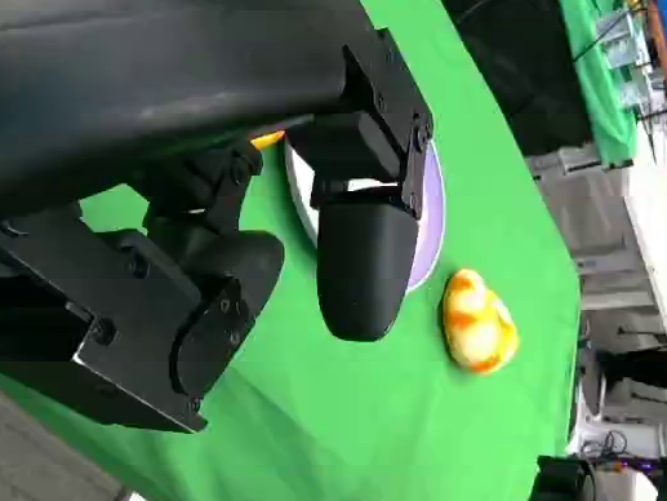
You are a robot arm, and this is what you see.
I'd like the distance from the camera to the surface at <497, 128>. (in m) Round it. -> Somewhere near 0.71 m.
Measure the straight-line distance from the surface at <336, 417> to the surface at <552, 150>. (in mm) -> Looks like 974 mm.
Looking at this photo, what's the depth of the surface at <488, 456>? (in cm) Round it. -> The surface at <488, 456> sits about 52 cm away.
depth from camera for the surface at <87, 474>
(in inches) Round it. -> Its depth is about 37 in.
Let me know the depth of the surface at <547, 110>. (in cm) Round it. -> The surface at <547, 110> sits about 106 cm away.
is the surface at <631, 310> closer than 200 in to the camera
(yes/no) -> Yes
